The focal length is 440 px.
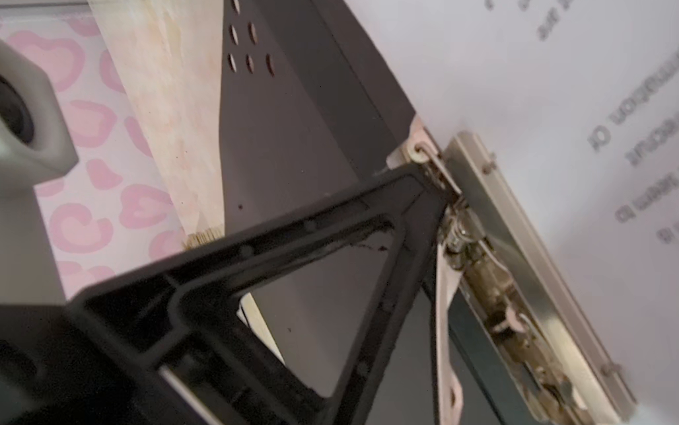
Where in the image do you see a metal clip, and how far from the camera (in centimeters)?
(537,277), 9.5 centimeters

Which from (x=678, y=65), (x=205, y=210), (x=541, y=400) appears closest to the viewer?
(x=678, y=65)

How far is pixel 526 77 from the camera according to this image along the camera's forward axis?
0.083 metres

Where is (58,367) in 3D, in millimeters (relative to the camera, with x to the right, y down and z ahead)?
(-44, 24, 83)

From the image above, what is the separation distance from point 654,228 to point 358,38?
0.301ft

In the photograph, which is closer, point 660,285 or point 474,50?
point 660,285

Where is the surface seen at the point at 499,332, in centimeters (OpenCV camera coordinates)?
(4.5, 3.1, 11.5)

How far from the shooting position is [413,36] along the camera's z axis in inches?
4.31

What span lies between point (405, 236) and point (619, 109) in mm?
55

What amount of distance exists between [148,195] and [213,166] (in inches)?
12.87

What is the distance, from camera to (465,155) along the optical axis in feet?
0.340

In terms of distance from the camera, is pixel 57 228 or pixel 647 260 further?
pixel 57 228

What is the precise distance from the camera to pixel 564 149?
3.17 inches

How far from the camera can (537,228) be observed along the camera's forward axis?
95 millimetres

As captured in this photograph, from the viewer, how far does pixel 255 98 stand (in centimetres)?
21.5

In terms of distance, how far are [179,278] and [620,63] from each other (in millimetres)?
94

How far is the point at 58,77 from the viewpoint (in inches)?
24.84

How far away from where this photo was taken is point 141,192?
63.2cm
